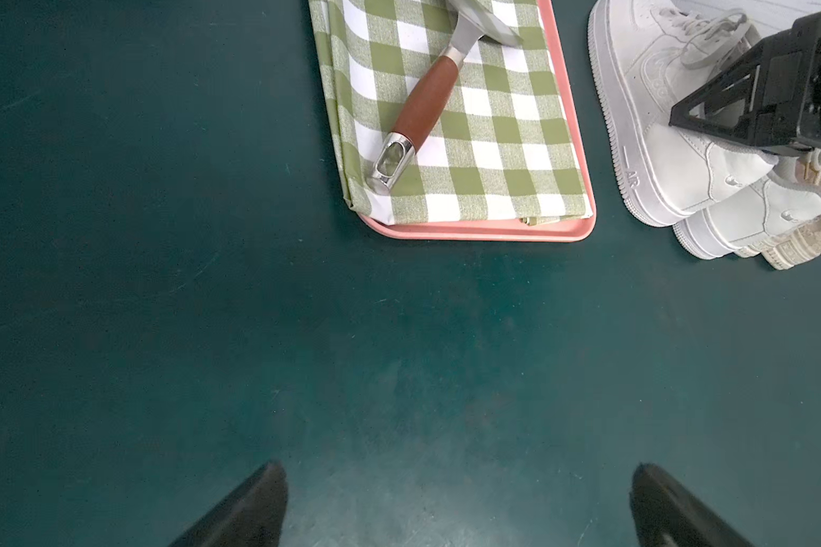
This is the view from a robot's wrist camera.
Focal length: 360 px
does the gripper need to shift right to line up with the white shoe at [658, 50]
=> Yes
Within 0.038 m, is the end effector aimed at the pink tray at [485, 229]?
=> Yes
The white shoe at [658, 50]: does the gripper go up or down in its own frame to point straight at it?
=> Up
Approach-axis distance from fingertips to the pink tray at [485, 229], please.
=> 19.6 cm
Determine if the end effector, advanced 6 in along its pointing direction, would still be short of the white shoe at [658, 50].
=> Yes
